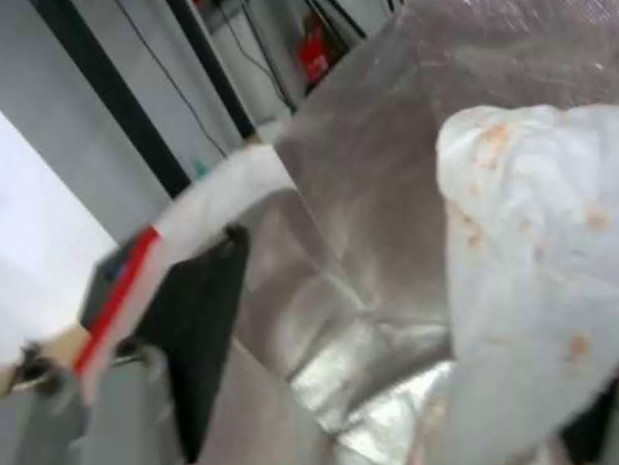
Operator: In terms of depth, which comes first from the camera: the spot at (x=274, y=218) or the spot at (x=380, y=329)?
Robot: spot at (x=274, y=218)
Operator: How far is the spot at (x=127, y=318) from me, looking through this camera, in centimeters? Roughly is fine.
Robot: 24
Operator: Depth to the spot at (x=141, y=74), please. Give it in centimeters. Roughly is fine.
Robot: 108
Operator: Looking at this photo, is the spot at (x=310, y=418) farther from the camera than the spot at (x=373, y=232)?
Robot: Yes
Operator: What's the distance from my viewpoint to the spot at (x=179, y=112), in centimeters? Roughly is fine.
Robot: 119
